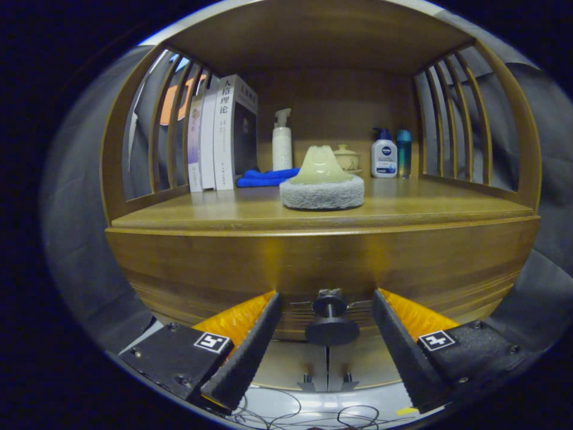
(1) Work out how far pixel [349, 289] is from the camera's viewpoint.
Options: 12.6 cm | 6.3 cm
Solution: 12.6 cm
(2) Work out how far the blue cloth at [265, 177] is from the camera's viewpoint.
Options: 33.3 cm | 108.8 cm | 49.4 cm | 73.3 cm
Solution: 33.3 cm
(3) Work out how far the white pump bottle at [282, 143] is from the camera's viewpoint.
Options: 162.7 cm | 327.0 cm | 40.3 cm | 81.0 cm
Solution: 40.3 cm
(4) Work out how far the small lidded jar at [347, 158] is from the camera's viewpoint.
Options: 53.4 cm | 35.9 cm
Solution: 35.9 cm
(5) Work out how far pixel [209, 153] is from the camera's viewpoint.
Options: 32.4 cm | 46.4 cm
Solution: 32.4 cm
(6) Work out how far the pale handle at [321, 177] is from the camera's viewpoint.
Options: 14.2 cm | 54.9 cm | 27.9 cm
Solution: 14.2 cm
